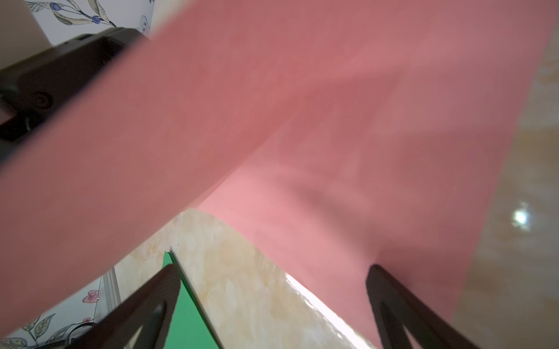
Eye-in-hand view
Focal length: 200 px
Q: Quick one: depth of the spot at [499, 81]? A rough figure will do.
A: 7 centimetres.
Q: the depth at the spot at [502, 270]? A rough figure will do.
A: 7 centimetres.
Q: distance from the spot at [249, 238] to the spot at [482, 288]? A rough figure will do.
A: 13 centimetres.
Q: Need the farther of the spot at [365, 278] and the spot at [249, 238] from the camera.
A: The spot at [249, 238].
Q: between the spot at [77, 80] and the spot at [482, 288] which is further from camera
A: The spot at [77, 80].
